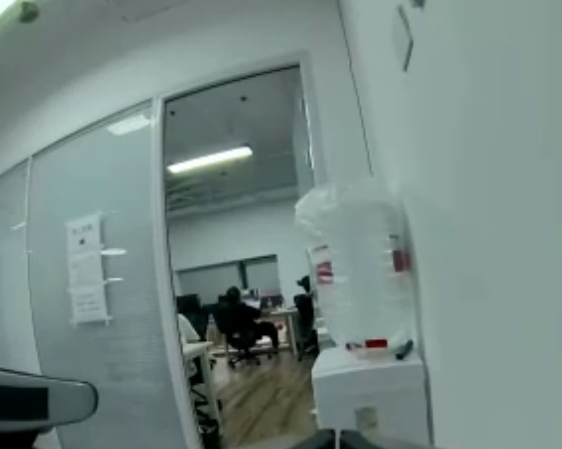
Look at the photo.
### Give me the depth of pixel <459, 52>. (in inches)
11.0 in.

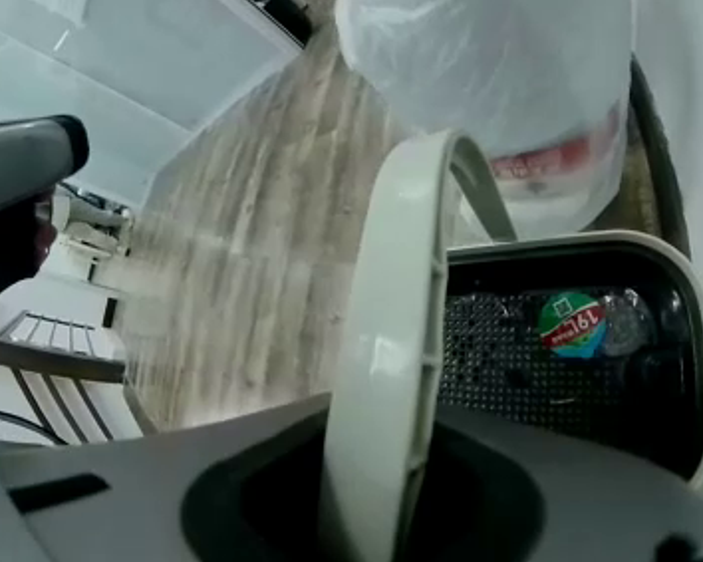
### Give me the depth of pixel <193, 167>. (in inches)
71.5 in.

